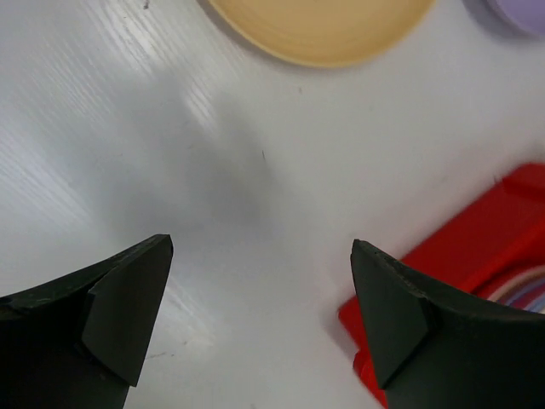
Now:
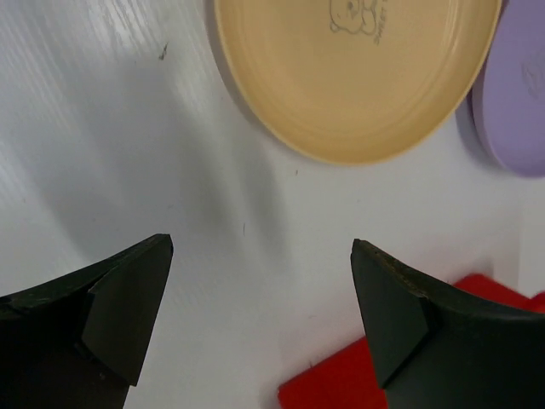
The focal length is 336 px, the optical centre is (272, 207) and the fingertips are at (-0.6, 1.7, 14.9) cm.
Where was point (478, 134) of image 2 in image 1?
[486, 4]
